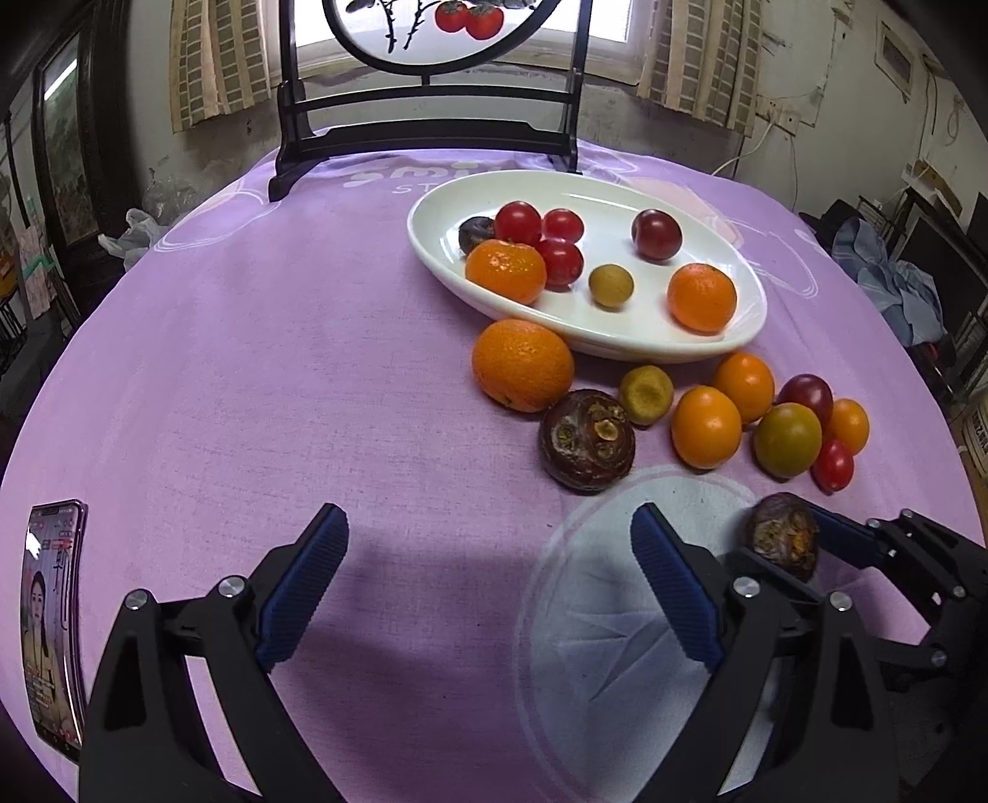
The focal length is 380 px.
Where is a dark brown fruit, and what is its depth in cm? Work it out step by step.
Pixel: (585, 433)
Endpoints: (559, 400), (613, 482)
Size in the image = sqrt((613 - 559)^2 + (482 - 400)^2) = 98 px
Actual size: about 3.8 cm
Distance from the camera = focal length * actual size / size in the image = 380 * 3.8 / 98 = 14.7 cm
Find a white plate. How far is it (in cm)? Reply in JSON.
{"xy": [636, 338], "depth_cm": 15.3}
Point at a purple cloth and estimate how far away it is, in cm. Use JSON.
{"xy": [279, 364], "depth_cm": 18.2}
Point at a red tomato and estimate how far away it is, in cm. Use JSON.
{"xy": [519, 221], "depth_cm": 19.7}
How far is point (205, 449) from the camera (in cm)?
14.6
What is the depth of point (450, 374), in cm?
18.4
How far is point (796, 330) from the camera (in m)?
0.24
